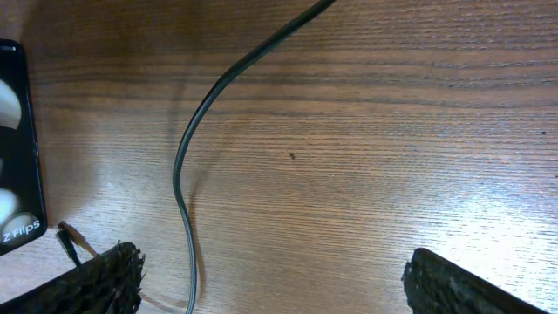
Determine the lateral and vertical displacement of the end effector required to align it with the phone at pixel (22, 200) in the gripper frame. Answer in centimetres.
20.6 to the left / 5.5 down

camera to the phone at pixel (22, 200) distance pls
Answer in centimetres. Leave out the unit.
22.7

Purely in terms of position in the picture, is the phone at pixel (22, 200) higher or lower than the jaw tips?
higher

